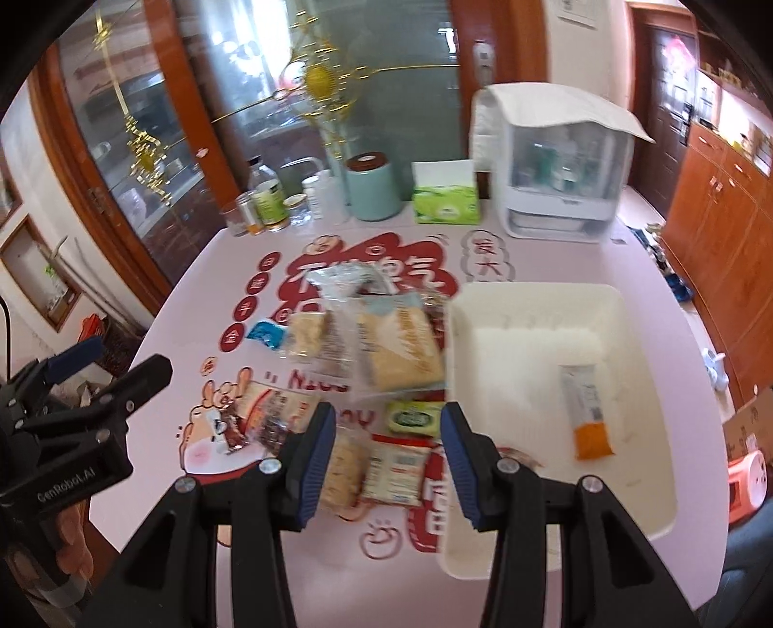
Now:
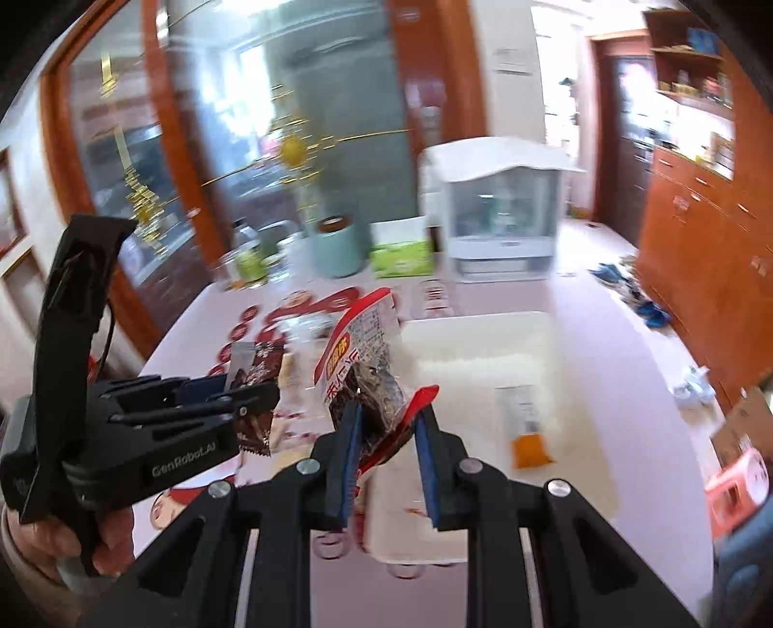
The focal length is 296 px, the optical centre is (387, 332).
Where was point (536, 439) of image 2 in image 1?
[601, 428]
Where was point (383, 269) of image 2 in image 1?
[425, 215]
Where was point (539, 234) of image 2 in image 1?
[600, 195]
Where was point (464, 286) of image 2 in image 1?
[516, 241]
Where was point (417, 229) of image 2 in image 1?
[466, 173]
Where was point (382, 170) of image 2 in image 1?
[424, 106]
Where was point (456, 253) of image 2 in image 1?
[512, 204]
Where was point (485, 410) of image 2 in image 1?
[547, 390]
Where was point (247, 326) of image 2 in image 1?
[267, 276]
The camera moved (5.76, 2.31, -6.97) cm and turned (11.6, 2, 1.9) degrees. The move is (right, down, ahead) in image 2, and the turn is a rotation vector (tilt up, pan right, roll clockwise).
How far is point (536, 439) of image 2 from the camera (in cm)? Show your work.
In image 1: (601, 428)
Lens distortion: too large to triangulate
Estimated depth: about 32.0 cm
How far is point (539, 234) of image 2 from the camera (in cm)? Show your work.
In image 1: (600, 195)
Lens distortion: too large to triangulate
Estimated depth: about 51.5 cm
